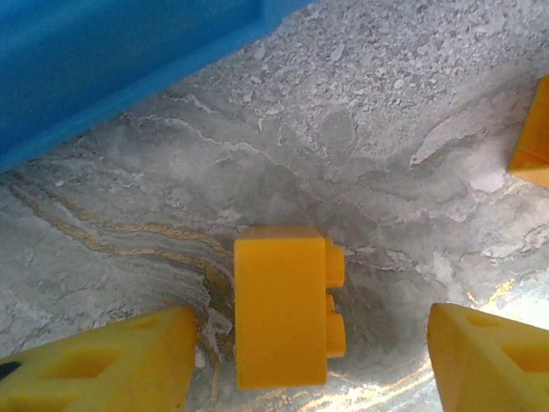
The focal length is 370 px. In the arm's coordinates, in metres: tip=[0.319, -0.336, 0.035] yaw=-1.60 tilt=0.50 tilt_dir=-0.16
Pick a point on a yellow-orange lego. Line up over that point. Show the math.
Yellow-orange lego: pixel (282, 304)
Spot straight below the gripper: (310, 325)
Gap right in the picture ≈ -0.007 m
Gap up in the picture ≈ 0.009 m
Picture right, in the arm's axes = (cos(yaw), sin(yaw)) = (cos(-1.60), sin(-1.60)) = (-0.029, -1.000)
Picture up, in the arm's axes = (-sin(yaw), cos(yaw)) = (1.000, -0.029)
Move = gap right × picture right + gap up × picture up = -0.007 × (-0.029, -1.000) + 0.009 × (1.000, -0.029) = (0.009, 0.007) m
New position = tip + move = (0.319, -0.336) + (0.009, 0.007) = (0.328, -0.329) m
Length of the move = √(0.009² + 0.007²) = 0.011 m
Lined up before the move (within 0.02 m)? 0.011 < 0.02, so yes
